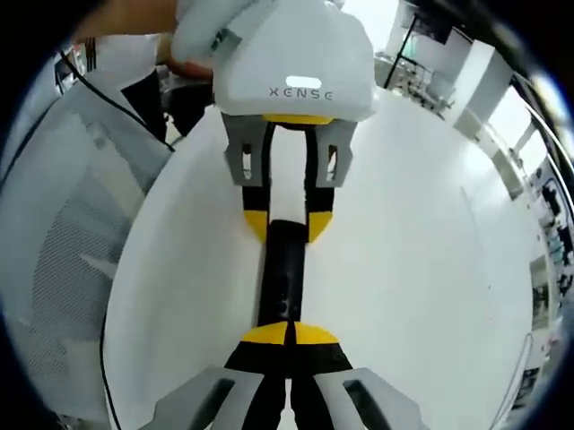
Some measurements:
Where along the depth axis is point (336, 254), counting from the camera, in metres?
0.198 m
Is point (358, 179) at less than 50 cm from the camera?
Yes
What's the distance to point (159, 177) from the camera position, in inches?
8.5 in
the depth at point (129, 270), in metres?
0.162 m
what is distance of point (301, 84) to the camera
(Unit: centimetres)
4.4 cm
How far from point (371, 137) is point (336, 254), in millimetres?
250 mm
